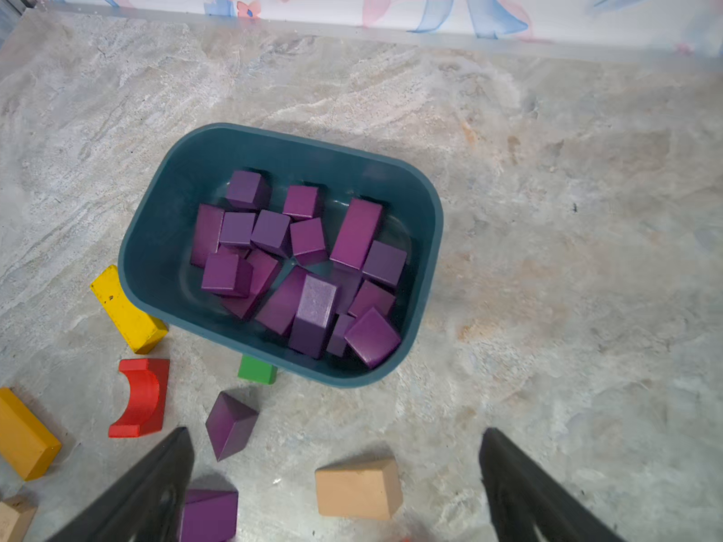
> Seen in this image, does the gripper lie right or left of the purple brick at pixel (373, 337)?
left
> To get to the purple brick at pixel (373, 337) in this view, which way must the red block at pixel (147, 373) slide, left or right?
right
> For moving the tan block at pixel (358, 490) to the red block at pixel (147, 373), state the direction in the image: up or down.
up
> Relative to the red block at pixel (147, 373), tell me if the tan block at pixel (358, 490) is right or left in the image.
right
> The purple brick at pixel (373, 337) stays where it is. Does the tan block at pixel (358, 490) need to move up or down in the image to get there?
up
